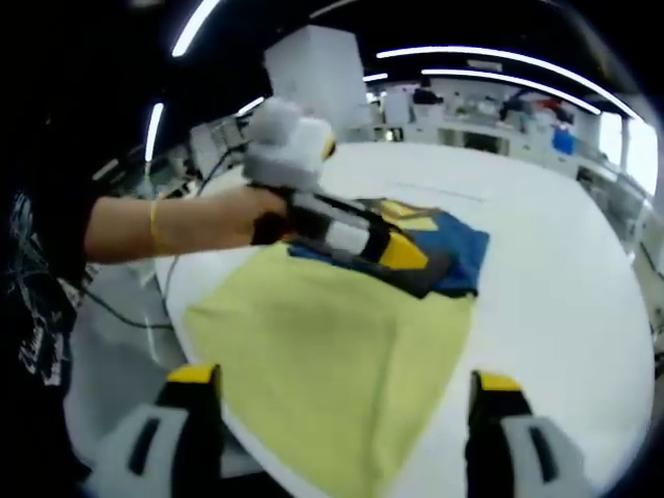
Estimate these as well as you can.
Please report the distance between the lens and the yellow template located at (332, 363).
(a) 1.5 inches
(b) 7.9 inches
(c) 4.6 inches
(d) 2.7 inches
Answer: (b)
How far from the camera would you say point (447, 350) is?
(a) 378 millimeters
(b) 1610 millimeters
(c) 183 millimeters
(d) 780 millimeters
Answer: (c)
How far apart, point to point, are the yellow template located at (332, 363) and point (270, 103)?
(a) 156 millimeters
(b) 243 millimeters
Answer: (b)
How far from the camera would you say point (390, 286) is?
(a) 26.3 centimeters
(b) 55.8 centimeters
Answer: (a)
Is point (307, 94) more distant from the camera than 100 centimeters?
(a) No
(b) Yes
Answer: (b)
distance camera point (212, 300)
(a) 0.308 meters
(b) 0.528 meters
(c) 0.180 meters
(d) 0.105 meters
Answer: (a)
